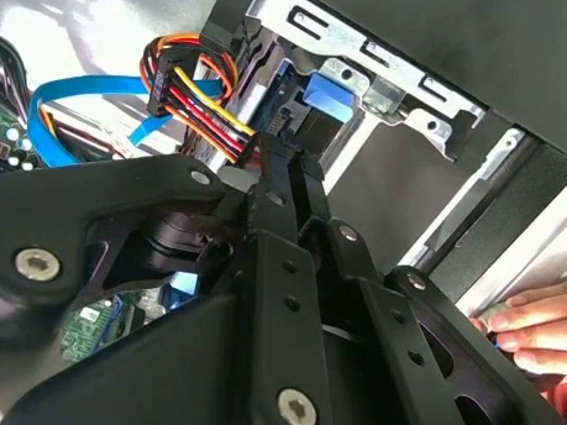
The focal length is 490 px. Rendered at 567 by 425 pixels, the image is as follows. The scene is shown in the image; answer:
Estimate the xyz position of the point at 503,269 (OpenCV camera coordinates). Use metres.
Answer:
(0.181, 0.047, 0.418)

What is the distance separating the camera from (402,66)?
0.150 m

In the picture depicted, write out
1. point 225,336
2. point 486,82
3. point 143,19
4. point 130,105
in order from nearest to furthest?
point 225,336, point 486,82, point 143,19, point 130,105

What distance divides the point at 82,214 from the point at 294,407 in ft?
0.151

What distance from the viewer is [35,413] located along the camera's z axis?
0.176 feet

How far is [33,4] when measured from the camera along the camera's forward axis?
27.9cm

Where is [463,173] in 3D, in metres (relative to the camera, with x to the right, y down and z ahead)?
(0.065, -0.014, 0.181)

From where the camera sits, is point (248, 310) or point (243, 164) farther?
point (243, 164)

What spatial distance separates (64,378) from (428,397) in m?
0.053

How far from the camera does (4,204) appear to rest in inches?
2.88

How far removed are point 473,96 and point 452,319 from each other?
0.075 m

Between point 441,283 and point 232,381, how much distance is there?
0.441 ft

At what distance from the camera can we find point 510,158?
0.169m

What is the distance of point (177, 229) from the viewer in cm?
10.6

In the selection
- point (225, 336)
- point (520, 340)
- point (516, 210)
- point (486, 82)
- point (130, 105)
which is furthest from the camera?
point (520, 340)

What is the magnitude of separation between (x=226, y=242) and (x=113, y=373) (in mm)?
51

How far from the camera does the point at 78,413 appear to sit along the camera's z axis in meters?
0.056

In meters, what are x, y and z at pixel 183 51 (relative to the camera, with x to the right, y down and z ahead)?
(-0.034, -0.055, 0.163)

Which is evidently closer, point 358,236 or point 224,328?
point 224,328

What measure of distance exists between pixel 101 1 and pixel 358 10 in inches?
8.21

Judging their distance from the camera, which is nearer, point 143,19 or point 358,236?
point 358,236

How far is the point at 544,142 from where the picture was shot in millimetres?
163

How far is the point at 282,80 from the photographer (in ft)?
0.563
